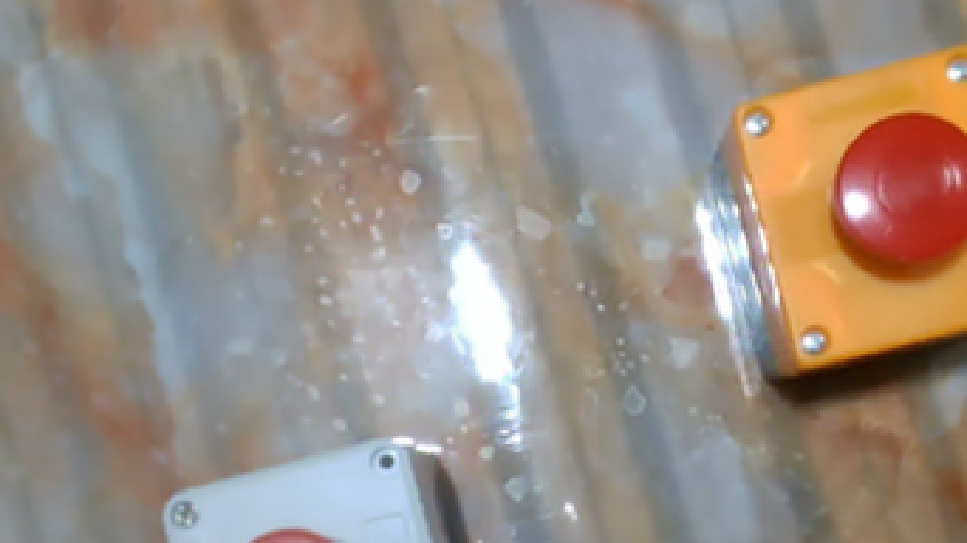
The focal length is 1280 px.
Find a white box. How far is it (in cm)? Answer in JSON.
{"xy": [360, 496], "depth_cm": 35.6}
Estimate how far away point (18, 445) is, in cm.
43.0
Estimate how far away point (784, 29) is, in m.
0.429
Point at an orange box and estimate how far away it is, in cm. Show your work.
Position in the image: (869, 224)
Edges: (830, 80), (898, 346)
Apparent size = √((898 − 830)² + (346 − 80)²) = 275 px
Actual size ≈ 7.8 cm
Distance = focal length × actual size ÷ apparent size = 1280 × 7.8 ÷ 275 = 36.3 cm
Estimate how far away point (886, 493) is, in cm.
42.0
